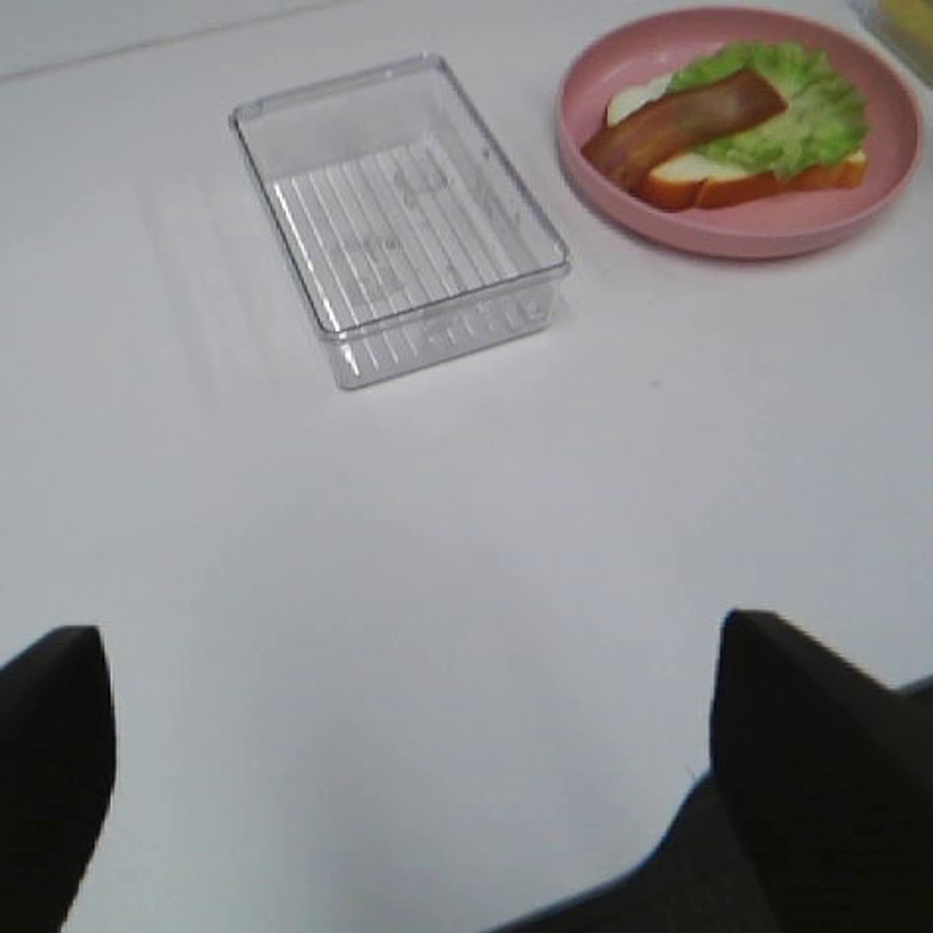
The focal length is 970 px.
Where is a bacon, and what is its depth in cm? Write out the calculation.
Pixel: (675, 123)
Opposite edges: (597, 168), (765, 81)
Apparent size = sqrt((765 - 597)^2 + (168 - 81)^2) = 189 px
True size ≈ 11.5 cm
Depth = focal length * true size / apparent size = 970 * 11.5 / 189 = 59.0 cm
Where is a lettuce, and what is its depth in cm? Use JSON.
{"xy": [819, 129], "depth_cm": 56.9}
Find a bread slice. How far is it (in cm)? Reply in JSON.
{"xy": [689, 178], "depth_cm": 55.5}
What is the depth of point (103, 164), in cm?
61.5
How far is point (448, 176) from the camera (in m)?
0.598
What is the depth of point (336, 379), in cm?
50.2
